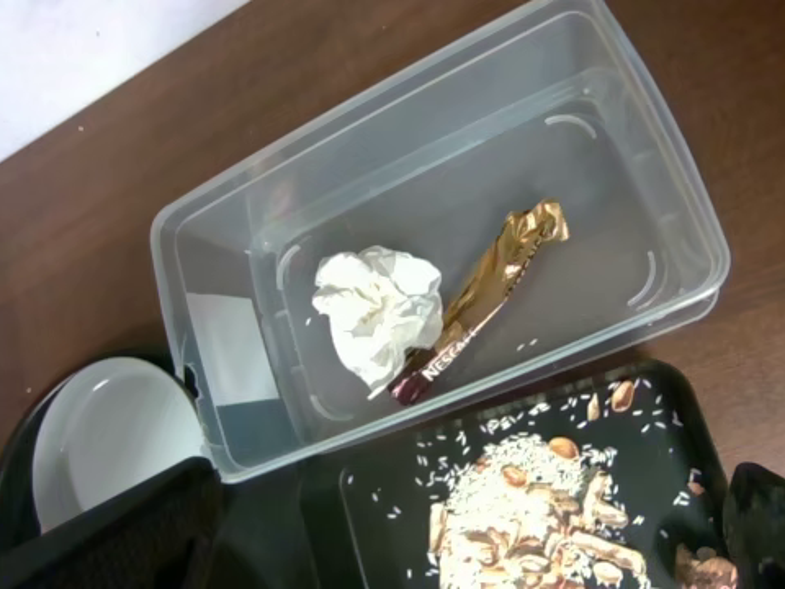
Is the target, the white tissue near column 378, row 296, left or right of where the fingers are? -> From what I can see, left.
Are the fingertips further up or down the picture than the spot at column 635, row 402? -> In the picture, the fingertips appear further down.
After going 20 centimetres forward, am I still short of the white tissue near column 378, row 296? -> Yes
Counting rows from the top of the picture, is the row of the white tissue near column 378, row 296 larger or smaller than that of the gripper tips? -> The row number is smaller for the white tissue near column 378, row 296.
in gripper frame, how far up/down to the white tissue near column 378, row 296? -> Move 7.9 centimetres down.
